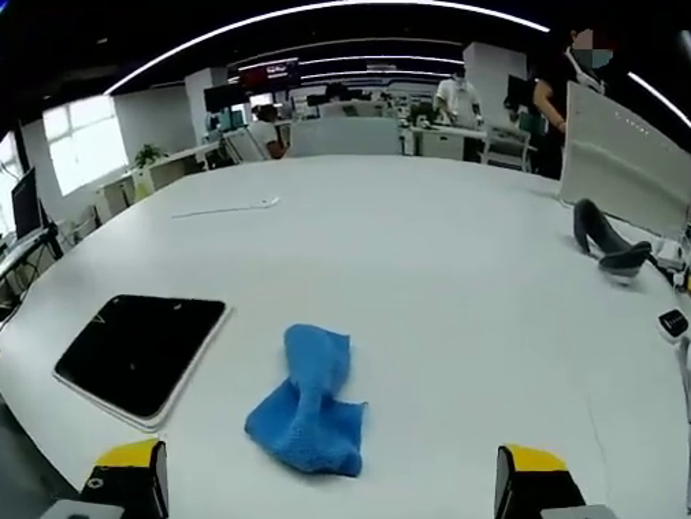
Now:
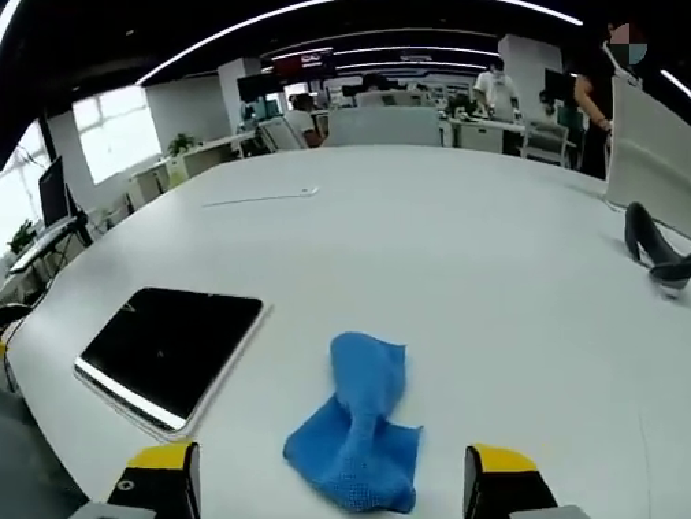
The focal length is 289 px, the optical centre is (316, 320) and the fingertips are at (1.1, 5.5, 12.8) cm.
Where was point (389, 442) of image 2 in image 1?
[336, 416]
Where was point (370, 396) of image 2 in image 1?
[317, 376]
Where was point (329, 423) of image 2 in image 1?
[283, 402]
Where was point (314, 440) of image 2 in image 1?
[270, 415]
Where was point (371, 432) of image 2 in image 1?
[318, 405]
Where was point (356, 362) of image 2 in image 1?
[305, 349]
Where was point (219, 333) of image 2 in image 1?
[185, 333]
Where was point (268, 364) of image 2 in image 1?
[231, 357]
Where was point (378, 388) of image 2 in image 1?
[325, 370]
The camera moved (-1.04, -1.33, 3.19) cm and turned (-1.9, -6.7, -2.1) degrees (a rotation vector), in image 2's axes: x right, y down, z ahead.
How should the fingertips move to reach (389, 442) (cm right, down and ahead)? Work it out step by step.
In image 1: (336, 416)
Lens distortion: too large to triangulate
Depth by eye ~ 16.1 cm
Right of the camera ~ 4.4 cm
Down from the camera ~ 7.5 cm
Offset = (right, down, depth) - fingertips = (4.4, 7.5, 16.1) - (1.1, 5.5, 12.8) = (3.3, 2.0, 3.3) cm
If I closed now, would that point be between the fingertips? no
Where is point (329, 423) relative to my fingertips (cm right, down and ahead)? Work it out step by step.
In image 1: (283, 402)
Lens distortion: too large to triangulate
Depth by eye ~ 17.2 cm
Right of the camera ~ 0.8 cm
Down from the camera ~ 6.5 cm
Offset = (right, down, depth) - fingertips = (0.8, 6.5, 17.2) - (1.1, 5.5, 12.8) = (-0.3, 1.0, 4.4) cm
If I closed now, would that point be between the fingertips? no
